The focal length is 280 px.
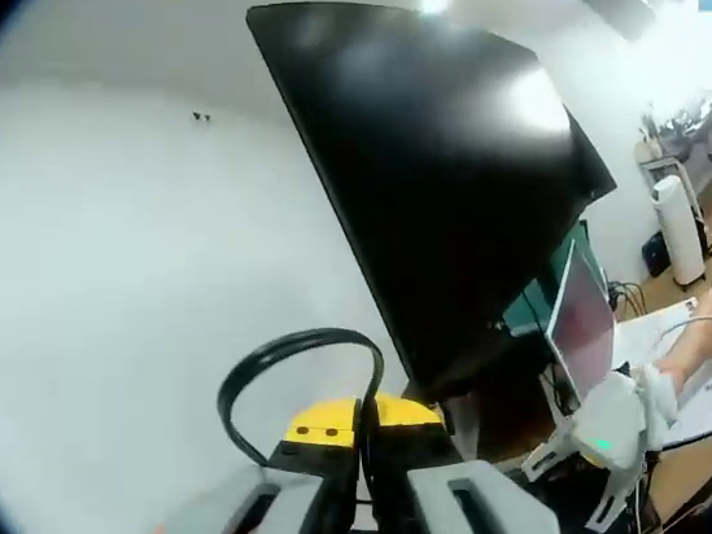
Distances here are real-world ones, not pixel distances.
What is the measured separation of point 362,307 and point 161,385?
0.91 m

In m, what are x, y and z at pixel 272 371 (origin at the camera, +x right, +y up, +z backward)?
(-0.233, -0.290, -0.704)

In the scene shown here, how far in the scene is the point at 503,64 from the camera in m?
0.29

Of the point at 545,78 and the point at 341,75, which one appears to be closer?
the point at 341,75

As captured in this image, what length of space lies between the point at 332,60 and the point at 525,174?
0.26 meters

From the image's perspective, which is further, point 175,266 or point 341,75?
point 175,266

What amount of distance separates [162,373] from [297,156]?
4.646 feet

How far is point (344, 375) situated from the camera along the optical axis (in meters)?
0.91

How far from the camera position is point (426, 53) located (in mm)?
220

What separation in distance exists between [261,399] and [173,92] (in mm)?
1416

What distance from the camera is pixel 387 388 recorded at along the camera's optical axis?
105.4cm

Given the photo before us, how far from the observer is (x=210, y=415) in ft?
1.61

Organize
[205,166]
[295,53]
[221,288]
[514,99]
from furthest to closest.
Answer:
[205,166] → [221,288] → [514,99] → [295,53]

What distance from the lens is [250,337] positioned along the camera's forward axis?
2.332 feet

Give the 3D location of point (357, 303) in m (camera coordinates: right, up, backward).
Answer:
(0.006, -0.163, -1.208)

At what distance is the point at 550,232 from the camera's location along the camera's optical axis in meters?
0.30

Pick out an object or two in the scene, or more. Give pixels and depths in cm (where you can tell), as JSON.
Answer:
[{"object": "big dark panel", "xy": [442, 184], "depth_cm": 21.6}, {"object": "black wire", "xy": [287, 353]}, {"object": "open laptop", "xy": [581, 327], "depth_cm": 30.2}, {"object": "pale wall", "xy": [105, 262]}]

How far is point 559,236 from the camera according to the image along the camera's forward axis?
0.32 m
